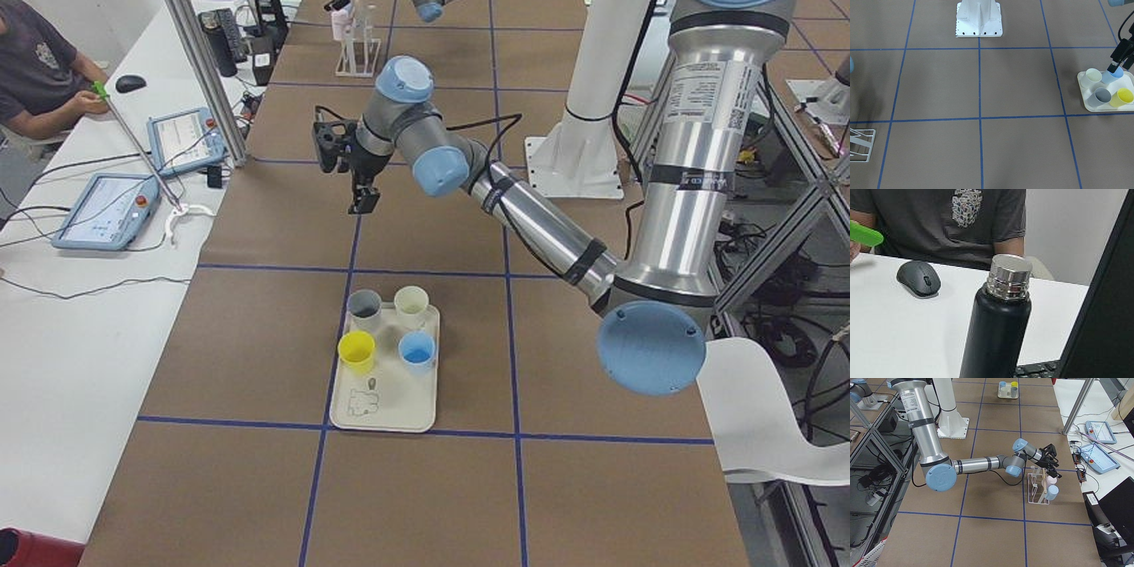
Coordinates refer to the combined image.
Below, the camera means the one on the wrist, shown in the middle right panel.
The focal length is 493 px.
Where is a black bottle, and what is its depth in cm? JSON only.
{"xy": [993, 341], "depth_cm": 59.1}
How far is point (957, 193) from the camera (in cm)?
121.1
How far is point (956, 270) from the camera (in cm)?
103.6
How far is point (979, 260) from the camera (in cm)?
128.0
